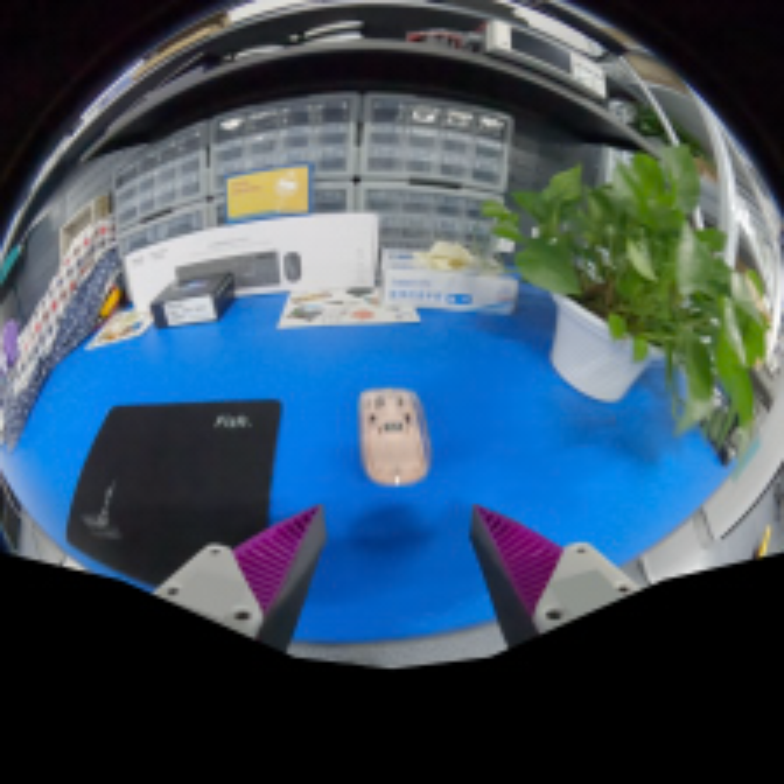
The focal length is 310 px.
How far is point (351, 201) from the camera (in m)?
0.479
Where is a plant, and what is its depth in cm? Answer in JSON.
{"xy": [628, 250], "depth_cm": 17.5}
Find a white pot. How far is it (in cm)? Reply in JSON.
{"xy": [586, 355], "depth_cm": 31.3}
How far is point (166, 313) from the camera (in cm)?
40.8
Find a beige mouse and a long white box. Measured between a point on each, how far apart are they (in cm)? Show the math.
Beige mouse: pixel (393, 432), depth ≈ 26.0 cm
Long white box: pixel (309, 250), depth ≈ 47.2 cm
Offset across the image ≈ 31.1 cm
Depth offset = 47.2 − 26.0 = 21.2 cm
Total distance = √(offset across the image² + depth offset²) = √(31.1² + 21.2²) = 37.6 cm
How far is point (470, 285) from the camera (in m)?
0.462
